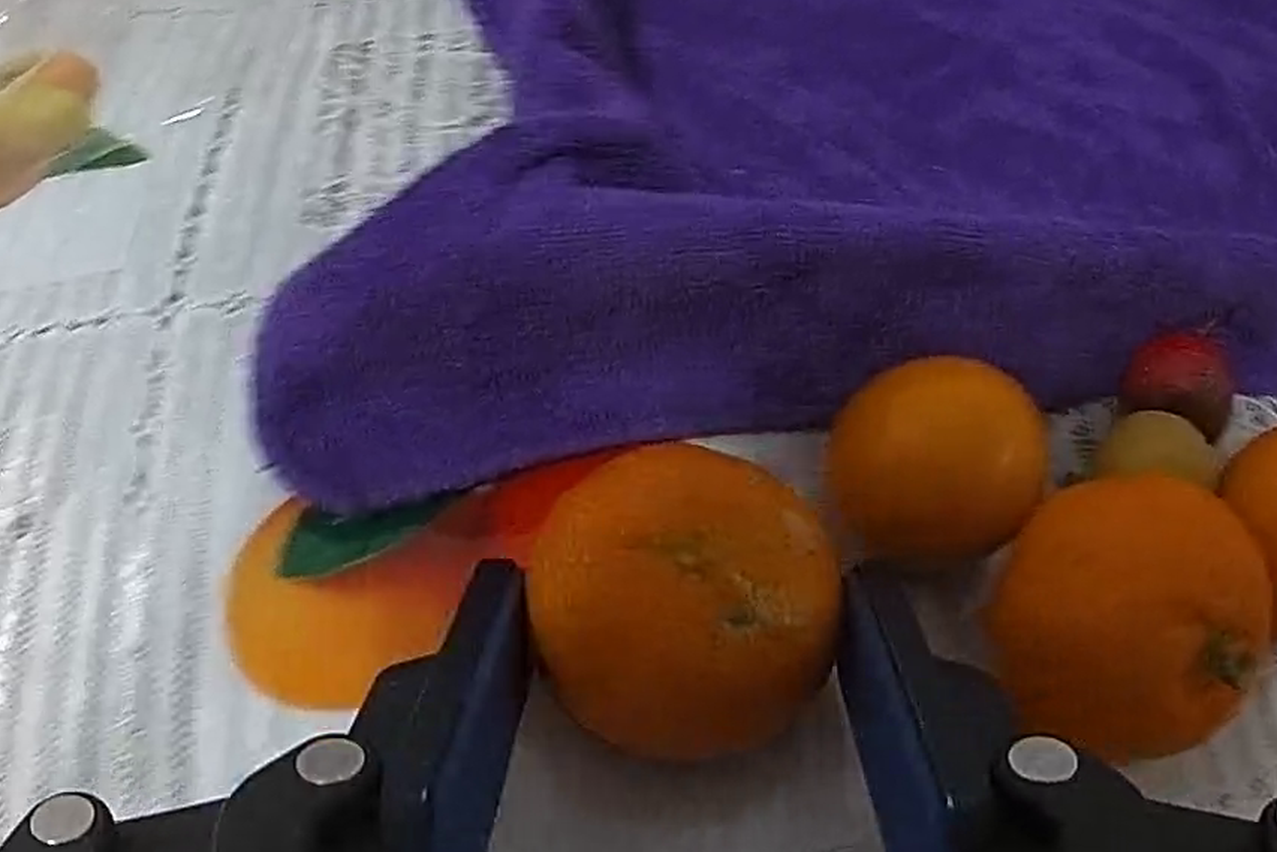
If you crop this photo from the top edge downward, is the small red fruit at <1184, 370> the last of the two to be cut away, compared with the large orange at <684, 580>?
No.
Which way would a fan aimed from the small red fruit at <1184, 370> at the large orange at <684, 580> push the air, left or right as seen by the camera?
Left.
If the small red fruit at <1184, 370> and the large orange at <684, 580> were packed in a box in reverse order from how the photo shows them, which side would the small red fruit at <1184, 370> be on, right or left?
Left.
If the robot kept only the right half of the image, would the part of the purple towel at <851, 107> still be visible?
Yes.
